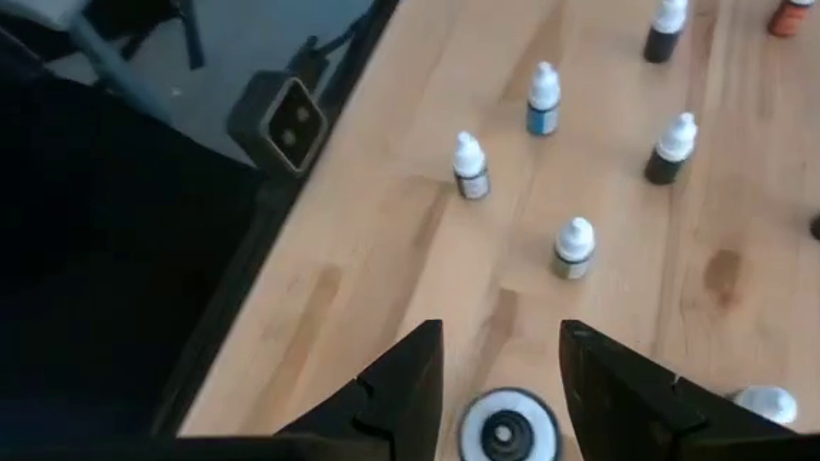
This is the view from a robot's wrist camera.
**Question:** How close are the fingertips to the round cap located at <501, 438>, distance-wise? Answer in a sentence.
**Answer:** Distance from the claw tips to the round cap located at <501, 438> is estimated at 0.127 metres.

